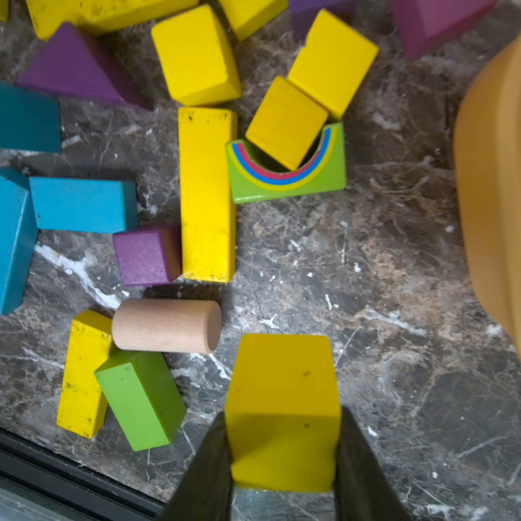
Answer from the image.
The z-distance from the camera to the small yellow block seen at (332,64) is 0.131 meters.
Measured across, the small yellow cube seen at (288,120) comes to 0.030 meters.
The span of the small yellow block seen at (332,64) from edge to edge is 0.030 meters.
